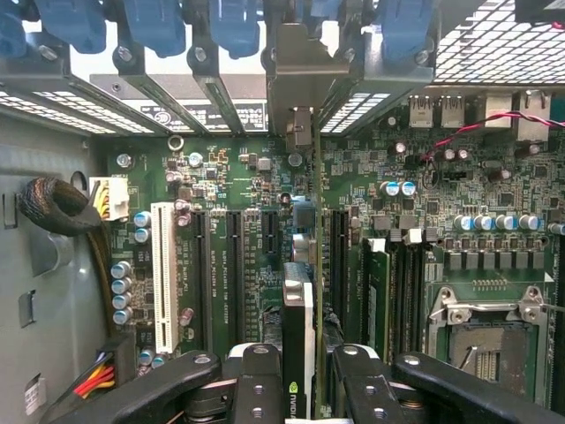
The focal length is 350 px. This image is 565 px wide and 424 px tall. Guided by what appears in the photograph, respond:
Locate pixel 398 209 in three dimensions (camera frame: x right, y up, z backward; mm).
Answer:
(70, 4, -209)

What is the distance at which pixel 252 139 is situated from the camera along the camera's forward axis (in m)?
0.204

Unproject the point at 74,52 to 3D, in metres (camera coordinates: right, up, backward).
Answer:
(-0.056, 0.044, -0.093)

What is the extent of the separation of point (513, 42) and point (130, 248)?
20.7 centimetres

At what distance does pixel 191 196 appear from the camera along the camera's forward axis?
0.204 meters

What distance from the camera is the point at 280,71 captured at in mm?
95

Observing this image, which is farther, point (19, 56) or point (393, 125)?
point (393, 125)

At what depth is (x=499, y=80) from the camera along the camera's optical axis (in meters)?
0.165

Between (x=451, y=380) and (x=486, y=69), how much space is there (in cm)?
12.8

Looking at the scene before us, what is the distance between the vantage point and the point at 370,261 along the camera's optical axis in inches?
7.87

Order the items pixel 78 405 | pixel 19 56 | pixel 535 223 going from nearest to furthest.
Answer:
pixel 19 56 < pixel 78 405 < pixel 535 223

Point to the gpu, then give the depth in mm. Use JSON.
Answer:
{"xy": [299, 336], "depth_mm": 126}

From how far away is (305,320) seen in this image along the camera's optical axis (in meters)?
0.126

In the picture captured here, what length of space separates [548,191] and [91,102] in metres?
0.249

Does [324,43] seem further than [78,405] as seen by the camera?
No

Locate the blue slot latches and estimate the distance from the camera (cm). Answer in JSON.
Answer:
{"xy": [235, 21], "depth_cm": 8.3}

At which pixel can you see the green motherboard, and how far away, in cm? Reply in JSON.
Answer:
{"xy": [238, 177], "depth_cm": 20.5}

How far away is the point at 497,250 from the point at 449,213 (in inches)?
1.51

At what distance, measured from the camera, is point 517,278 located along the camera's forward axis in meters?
0.214

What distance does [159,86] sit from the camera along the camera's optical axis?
0.354ft

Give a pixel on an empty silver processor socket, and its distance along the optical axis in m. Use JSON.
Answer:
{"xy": [480, 332], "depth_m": 0.214}
